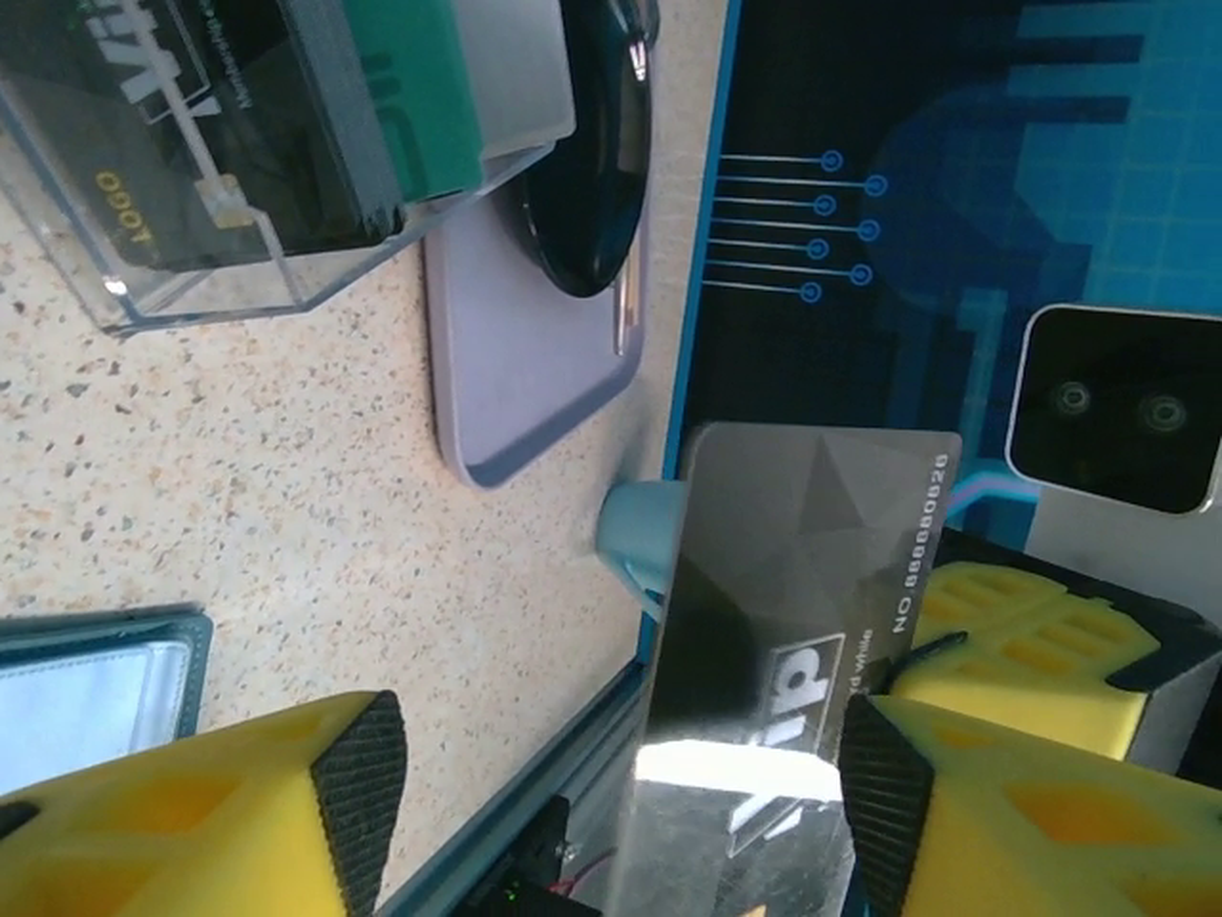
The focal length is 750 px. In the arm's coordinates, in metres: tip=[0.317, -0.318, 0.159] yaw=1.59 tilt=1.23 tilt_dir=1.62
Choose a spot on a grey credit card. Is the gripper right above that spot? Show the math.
Grey credit card: pixel (802, 575)
Going straight down, the gripper lands at: (621, 730)
Error right in the picture ≈ 0.020 m
Error up in the picture ≈ 0.015 m
Picture right, in the arm's axes = (cos(yaw), sin(yaw)) = (cos(1.59), sin(1.59)) = (-0.019, 1.000)
Picture up, in the arm's axes = (-sin(yaw), cos(yaw)) = (-1.000, -0.019)
Move = error right · picture right + error up · picture up = 0.020 · (-0.019, 1.000) + 0.015 · (-1.000, -0.019) = (-0.015, 0.020) m
Target = tip + move = (0.317, -0.318) + (-0.015, 0.020) = (0.302, -0.298) m
Distance to move = √((-0.015)² + 0.020²) = 0.025 m
Lined up (within 0.02 m)? 0.025 ≥ 0.02, so no
